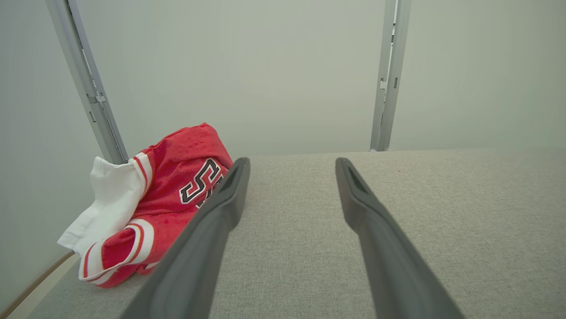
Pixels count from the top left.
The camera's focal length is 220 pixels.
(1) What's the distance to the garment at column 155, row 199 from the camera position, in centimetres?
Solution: I'd estimate 27.6 cm.
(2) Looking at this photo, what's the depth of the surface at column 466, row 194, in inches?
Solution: About 13.2 in from the camera.
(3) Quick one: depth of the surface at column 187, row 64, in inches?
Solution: Its depth is about 27.9 in.
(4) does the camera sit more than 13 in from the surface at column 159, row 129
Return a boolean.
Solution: True
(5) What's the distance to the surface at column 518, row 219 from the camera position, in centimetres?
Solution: It's 27.8 cm away.
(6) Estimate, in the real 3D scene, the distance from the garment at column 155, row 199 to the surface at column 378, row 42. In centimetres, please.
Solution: About 73.9 cm apart.
